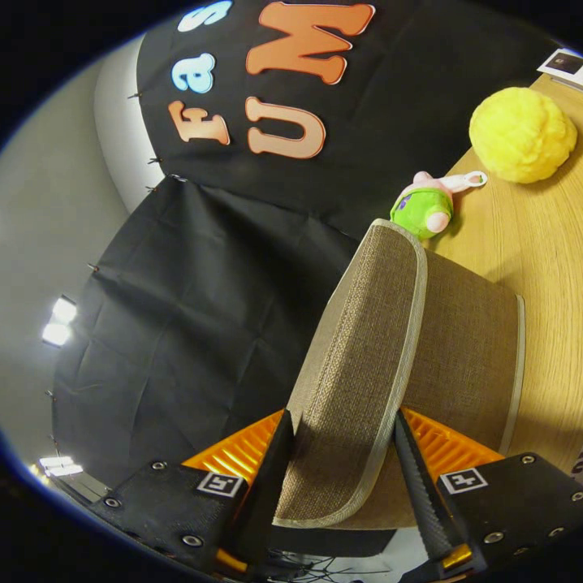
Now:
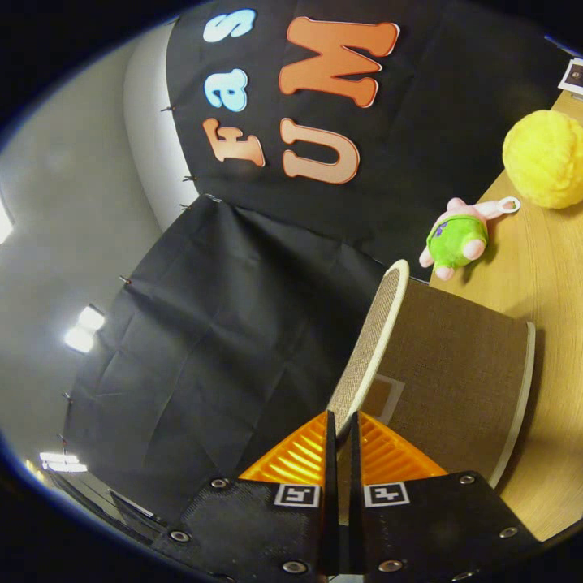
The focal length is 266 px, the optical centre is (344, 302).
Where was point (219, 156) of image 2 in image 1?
[184, 136]
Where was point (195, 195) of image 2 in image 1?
[160, 176]
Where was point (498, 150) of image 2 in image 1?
[466, 125]
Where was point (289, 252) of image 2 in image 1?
[254, 229]
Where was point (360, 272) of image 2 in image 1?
[327, 245]
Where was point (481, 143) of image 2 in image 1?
[452, 120]
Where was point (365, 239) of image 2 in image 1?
[332, 213]
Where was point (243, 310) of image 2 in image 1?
[210, 289]
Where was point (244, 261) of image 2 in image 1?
[210, 240]
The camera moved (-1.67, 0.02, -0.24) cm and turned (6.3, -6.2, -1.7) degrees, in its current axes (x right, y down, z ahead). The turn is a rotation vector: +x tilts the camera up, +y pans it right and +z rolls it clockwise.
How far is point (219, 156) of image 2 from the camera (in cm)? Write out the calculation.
Match in image 1: (184, 136)
Lens distortion: too large to triangulate
Depth by eye ≈ 101.4 cm
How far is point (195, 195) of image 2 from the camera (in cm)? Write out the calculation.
Match in image 1: (160, 176)
Lens distortion: too large to triangulate
Depth by eye ≈ 154.2 cm
